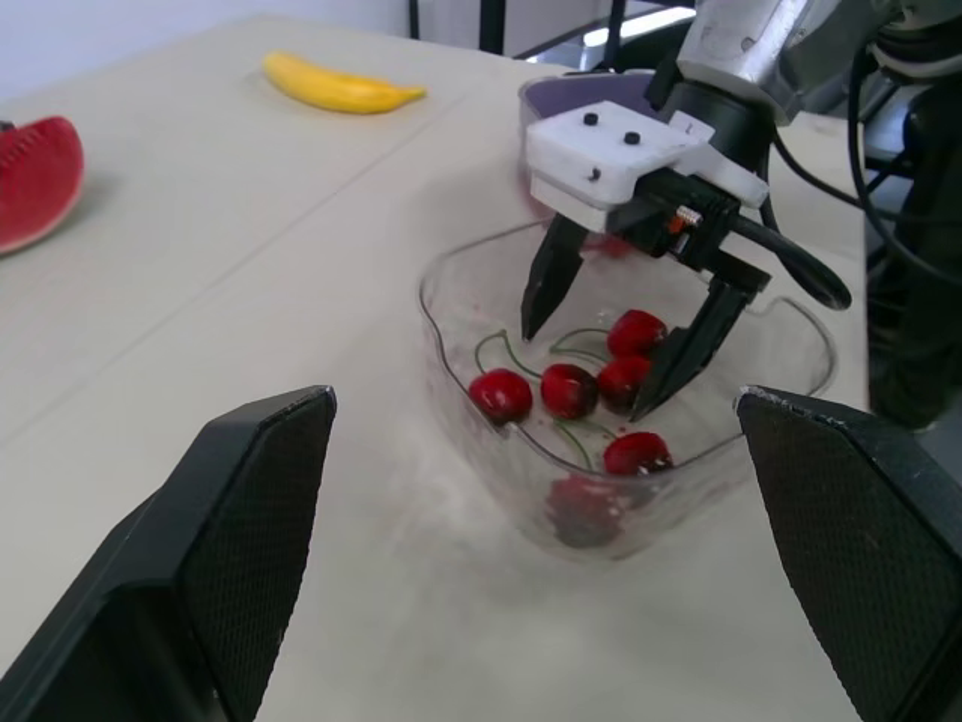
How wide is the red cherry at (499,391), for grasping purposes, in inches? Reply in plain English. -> The red cherry at (499,391) has a width of 1.2 inches.
